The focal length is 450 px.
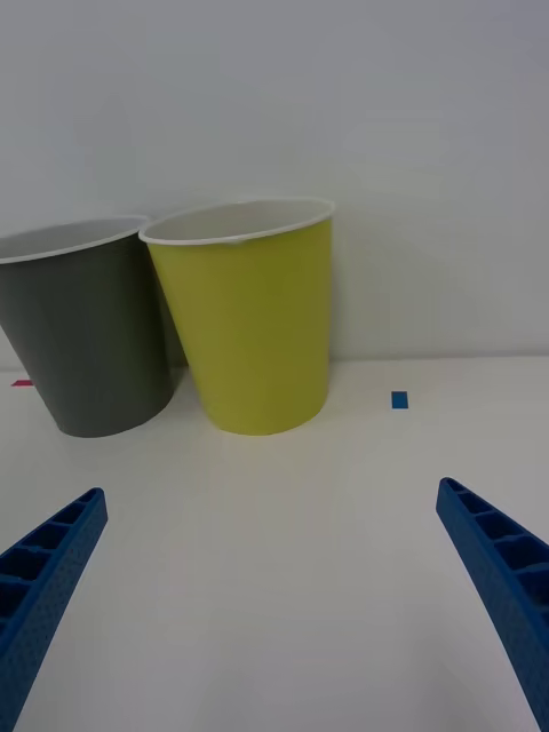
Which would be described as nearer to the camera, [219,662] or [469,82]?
[219,662]

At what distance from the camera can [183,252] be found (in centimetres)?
40.4

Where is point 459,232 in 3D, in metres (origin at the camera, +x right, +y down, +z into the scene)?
(0.230, -0.166, 0.543)

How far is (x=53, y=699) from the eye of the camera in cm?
28.8

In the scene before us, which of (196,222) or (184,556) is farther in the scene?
(196,222)

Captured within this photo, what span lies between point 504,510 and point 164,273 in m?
0.377

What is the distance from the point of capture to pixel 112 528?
0.413 meters

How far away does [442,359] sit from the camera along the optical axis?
0.619 meters

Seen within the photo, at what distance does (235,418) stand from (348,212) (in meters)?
0.285

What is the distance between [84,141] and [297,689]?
23.93 inches

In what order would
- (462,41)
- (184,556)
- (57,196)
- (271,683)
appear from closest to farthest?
(271,683) → (184,556) → (462,41) → (57,196)

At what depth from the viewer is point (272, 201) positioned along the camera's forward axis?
547 mm

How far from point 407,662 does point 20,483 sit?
0.418 meters

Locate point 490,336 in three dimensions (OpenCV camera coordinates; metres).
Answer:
(0.297, -0.044, 0.602)

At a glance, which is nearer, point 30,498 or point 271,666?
point 271,666

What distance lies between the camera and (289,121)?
20.00 inches

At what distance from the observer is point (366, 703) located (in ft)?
0.874

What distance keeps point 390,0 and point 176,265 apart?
340 millimetres

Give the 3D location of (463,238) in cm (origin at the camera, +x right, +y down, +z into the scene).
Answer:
(23.7, -16.0, 54.6)

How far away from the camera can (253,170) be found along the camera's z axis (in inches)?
21.31

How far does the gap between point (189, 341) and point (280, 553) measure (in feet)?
0.762

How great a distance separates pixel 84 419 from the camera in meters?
0.535

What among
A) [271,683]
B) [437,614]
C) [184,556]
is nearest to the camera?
[271,683]
